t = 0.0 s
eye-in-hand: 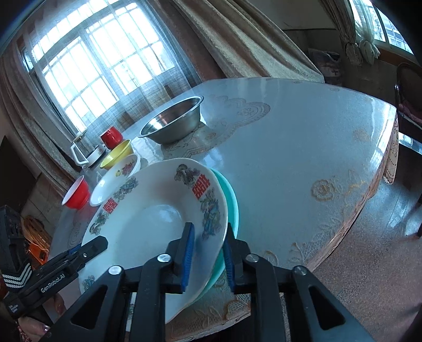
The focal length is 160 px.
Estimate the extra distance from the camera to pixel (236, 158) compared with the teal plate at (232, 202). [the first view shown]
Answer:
about 66 mm
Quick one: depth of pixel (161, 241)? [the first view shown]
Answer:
about 159 mm
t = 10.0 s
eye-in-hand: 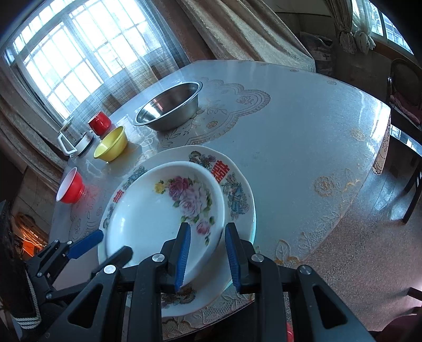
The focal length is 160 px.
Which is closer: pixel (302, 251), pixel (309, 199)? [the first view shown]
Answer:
pixel (302, 251)
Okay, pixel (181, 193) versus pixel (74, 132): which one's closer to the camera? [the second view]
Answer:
pixel (181, 193)
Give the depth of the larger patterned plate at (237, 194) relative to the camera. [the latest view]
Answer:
about 143 mm
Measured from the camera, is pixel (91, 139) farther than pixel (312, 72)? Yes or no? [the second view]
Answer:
yes
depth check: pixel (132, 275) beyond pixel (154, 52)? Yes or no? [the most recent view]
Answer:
no
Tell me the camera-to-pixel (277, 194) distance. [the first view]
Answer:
about 150 mm
